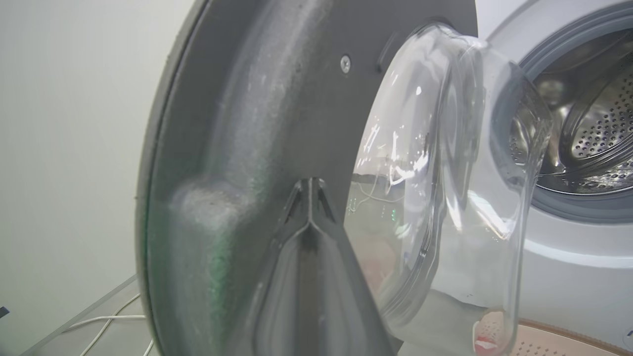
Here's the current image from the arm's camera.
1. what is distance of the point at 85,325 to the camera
Depth: 66.1 cm.
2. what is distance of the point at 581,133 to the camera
Depth: 62.7 cm.
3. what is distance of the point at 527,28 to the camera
Depth: 34.8 cm.
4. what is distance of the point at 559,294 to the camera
Depth: 45.6 cm.
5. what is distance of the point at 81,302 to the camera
Depth: 65.9 cm.
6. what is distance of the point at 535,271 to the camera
Depth: 46.1 cm.
